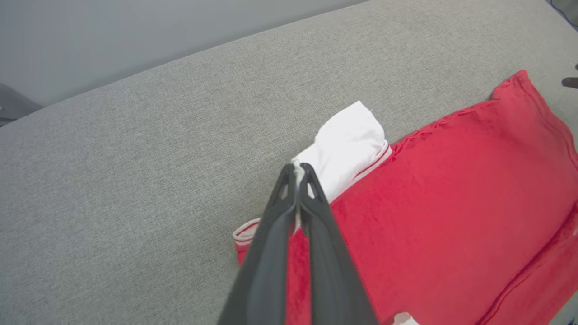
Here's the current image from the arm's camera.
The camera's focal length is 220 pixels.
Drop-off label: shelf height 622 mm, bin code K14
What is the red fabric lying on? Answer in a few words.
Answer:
A grey textured surface
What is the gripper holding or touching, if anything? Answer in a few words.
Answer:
White part of the fabric
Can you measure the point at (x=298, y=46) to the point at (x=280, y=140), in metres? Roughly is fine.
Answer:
~0.14 m
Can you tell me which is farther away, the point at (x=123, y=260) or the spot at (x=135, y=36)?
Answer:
the spot at (x=135, y=36)
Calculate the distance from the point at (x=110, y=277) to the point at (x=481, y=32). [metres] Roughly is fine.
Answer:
~0.56 m
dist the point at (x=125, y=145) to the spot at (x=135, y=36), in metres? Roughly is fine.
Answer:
~0.31 m
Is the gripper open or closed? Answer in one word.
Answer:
Closed
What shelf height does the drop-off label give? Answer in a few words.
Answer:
622 mm
